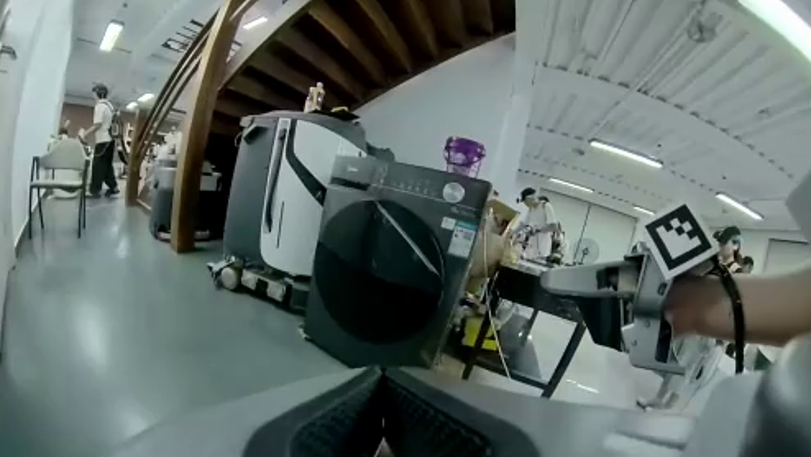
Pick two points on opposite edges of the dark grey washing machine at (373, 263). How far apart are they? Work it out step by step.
True size ≈ 55.9 cm
Edges: (316, 251), (464, 283)
Apparent size = sqrt((464 - 316)^2 + (283 - 251)^2) = 151 px
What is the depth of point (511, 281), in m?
1.047
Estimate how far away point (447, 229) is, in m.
0.766
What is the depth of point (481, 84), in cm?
191.1
